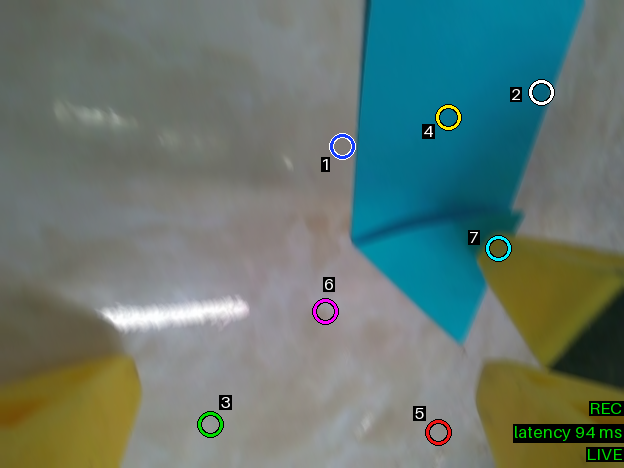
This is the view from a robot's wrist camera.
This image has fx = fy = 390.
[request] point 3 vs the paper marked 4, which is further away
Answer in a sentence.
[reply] Depth comparison of point 3 and the paper marked 4: the farther is the paper marked 4.
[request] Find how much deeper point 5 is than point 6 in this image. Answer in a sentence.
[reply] How much farther point 5 is than point 6 from the camera: 0.121 m.
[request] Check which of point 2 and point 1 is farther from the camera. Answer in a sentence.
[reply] In terms of distance to the camera, between point 2 and point 1 the larger belongs to point 2.
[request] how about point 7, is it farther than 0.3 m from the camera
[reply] Nope.
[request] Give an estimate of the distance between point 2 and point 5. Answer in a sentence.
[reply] The vector from point 2 to point 5 has a length of 0.224 m.
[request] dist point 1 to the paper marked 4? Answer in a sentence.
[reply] In the real scene, point 1 and the paper marked 4 are separated by 0.058 m, point to point.
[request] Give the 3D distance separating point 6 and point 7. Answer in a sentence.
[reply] Point 7 lies at a distance from point 6 of about 0.064 m.
